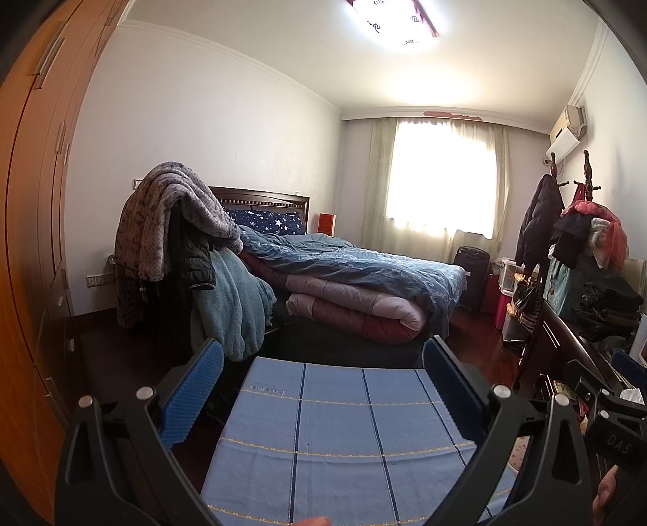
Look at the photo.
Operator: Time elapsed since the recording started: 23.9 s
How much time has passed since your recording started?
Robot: 23.9 seconds have passed since the recording started.
Operator: What's the depth of pixel column 371, row 356 in this frame? Answer in m.
Robot: 0.84 m.
Operator: Estimate, in the real 3D scene, the distance from pixel column 405, row 240 to pixel column 372, row 182. Answer in m.
Robot: 0.98 m.
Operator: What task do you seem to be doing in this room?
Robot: I seem to be handling or tidying fabric items in a bedroom, though the exact task isn't clear from this one photo.
Operator: What is the direct line distance between the spot at column 344, row 437 and pixel column 460, row 346? Answer in m.
Robot: 1.83 m.
Operator: From the camera's viewpoint, is the spot at column 344, row 437 closer in than pixel column 405, row 240?
Robot: Yes.
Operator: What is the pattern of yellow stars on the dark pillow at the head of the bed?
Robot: The stars on the dark blue pillow are white, not yellow, and they are scattered across it.
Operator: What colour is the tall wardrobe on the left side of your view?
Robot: The wardrobe is an orange-brown wood colour.
